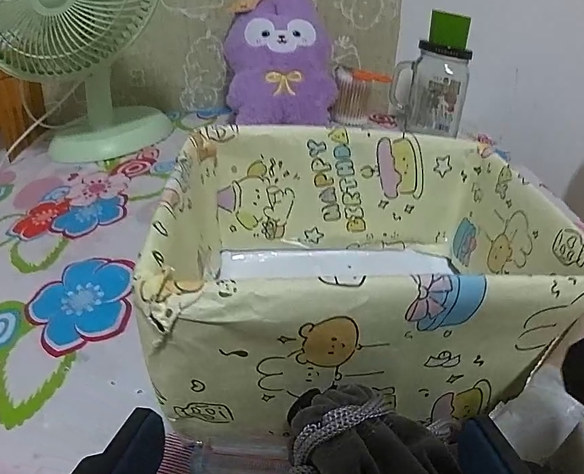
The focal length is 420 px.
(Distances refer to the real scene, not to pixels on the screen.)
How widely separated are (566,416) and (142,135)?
0.499m

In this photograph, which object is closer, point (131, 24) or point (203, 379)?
point (203, 379)

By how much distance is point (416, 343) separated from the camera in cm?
13.6

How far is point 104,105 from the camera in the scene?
0.479 meters

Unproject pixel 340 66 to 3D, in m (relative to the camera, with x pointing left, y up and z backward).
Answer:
(-0.070, 0.258, -0.590)

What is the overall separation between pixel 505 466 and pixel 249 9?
1.856ft

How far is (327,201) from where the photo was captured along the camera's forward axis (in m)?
0.266

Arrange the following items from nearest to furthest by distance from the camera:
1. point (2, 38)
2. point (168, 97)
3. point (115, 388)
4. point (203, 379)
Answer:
point (203, 379) < point (115, 388) < point (2, 38) < point (168, 97)

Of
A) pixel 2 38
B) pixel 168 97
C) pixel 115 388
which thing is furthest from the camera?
pixel 168 97

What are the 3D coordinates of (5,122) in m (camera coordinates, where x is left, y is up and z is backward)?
(0.447, 0.198, -0.529)

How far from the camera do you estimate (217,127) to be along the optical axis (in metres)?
0.240

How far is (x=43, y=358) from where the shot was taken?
20.9 cm

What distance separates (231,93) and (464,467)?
488 mm

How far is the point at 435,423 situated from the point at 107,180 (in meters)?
0.382

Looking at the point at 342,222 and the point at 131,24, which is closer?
the point at 342,222

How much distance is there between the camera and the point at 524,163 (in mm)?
713

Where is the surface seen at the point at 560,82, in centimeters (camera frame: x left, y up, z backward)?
(-48.6, 30.8, -62.1)

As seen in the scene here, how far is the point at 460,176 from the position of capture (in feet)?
0.870

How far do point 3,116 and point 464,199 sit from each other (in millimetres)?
646

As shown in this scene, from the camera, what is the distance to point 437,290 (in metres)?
0.124

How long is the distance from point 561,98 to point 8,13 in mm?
849

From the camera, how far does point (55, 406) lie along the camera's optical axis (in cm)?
18.3
